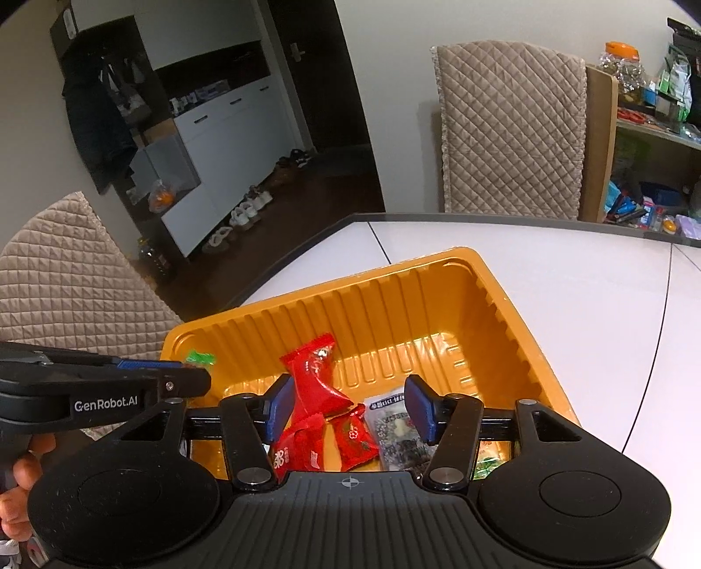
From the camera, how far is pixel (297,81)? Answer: 242.8 centimetres
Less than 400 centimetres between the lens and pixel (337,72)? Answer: yes
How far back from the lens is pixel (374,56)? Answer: 89.8 centimetres
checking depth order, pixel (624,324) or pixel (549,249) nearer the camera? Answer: pixel (624,324)
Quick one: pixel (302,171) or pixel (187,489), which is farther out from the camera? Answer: pixel (302,171)
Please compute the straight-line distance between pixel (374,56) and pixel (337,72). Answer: 172.4 centimetres
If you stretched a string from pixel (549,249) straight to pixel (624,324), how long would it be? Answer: 12.5 centimetres
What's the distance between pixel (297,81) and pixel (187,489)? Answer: 315.3 centimetres
